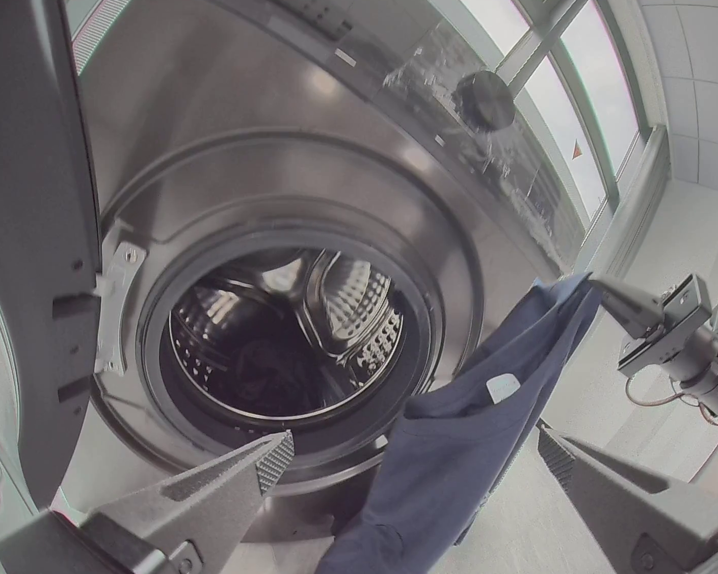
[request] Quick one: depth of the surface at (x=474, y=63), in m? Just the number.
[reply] 0.184
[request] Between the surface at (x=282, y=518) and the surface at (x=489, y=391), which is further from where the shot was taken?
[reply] surface at (x=282, y=518)
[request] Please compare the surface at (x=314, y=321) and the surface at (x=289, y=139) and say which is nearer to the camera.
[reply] surface at (x=289, y=139)
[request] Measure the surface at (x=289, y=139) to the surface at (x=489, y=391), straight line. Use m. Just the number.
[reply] 0.261
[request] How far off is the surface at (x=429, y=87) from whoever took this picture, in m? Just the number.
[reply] 0.179
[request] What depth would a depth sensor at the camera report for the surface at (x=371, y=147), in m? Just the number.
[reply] 0.199
